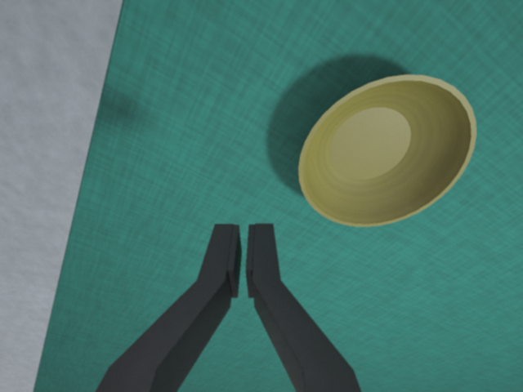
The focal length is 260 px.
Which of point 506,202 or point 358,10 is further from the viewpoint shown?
point 506,202

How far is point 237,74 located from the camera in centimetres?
17.9

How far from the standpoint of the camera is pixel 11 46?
2.800ft

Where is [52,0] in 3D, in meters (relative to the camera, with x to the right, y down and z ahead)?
(-0.624, -0.583, 0.782)

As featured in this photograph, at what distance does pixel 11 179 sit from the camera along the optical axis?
116.1 centimetres

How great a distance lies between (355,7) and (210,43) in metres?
0.091

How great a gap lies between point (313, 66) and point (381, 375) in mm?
550

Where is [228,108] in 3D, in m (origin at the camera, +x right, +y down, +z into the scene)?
(-0.024, -0.064, 0.193)

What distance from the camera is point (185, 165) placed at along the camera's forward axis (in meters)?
0.222

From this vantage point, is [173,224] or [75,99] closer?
[173,224]

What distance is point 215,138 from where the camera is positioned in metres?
0.207

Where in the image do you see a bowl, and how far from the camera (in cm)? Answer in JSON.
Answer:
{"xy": [387, 150], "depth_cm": 20.8}

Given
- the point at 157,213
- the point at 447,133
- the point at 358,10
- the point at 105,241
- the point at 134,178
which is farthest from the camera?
the point at 105,241

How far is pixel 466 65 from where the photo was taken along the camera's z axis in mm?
175

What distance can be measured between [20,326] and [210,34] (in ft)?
8.896

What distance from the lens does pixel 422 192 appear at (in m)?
0.207

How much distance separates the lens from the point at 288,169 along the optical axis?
0.734 feet

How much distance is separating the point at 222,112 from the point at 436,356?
517 mm
